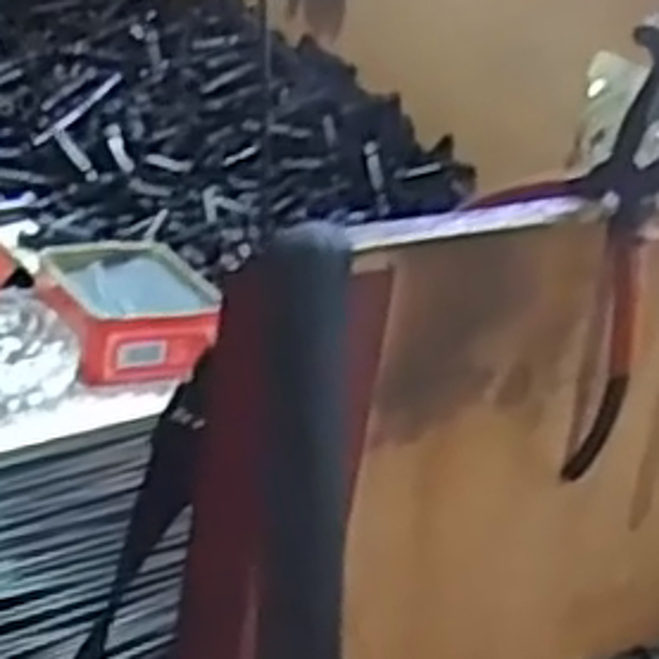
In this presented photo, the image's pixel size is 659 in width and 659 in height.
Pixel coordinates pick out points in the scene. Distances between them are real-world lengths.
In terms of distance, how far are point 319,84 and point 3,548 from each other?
74.2cm

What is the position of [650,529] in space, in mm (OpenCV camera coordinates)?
(133, 83, 598)

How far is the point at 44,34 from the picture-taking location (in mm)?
1473

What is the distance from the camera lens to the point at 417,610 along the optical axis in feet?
1.721

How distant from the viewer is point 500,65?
122.3cm

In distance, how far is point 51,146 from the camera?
1264 millimetres

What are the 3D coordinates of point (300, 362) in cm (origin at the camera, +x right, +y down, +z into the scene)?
(-0.8, 1.0, 40.4)

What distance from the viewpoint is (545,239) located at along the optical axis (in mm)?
479

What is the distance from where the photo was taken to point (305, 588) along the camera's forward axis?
40.3cm

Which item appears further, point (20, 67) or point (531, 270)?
point (20, 67)

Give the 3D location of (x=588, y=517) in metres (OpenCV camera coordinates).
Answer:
(0.104, 0.076, 0.577)

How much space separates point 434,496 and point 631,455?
0.115 metres

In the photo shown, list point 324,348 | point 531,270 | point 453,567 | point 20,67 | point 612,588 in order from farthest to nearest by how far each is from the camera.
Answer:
point 20,67
point 612,588
point 453,567
point 531,270
point 324,348

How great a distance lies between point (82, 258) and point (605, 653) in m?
0.547

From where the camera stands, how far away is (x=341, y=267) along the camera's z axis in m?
0.413

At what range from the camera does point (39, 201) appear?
4.021 feet

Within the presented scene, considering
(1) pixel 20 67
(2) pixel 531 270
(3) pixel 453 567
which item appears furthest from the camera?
(1) pixel 20 67

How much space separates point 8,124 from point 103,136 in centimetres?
10.0

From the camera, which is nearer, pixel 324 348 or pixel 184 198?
pixel 324 348

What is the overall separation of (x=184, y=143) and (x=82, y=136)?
0.098 metres

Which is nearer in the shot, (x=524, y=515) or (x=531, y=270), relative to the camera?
(x=531, y=270)

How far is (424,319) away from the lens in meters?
0.450

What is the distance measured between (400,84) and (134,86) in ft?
0.846
